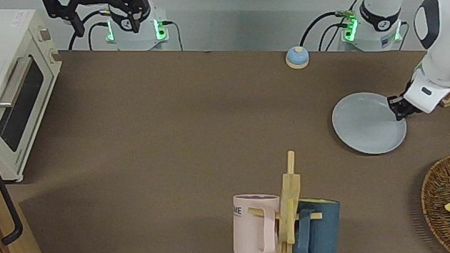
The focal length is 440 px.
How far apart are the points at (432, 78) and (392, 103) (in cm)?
14.7
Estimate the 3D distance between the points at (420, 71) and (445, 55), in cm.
8.7
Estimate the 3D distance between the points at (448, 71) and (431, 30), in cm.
8.7
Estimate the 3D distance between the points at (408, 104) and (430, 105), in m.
0.12
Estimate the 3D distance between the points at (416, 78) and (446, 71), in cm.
7.1
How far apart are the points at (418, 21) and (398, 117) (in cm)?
27.7
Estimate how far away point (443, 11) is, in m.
0.85
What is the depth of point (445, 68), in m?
0.85
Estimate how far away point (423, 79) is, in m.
0.91
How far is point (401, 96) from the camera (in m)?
1.02
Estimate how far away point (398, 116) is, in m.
1.10
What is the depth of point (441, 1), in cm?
85.9
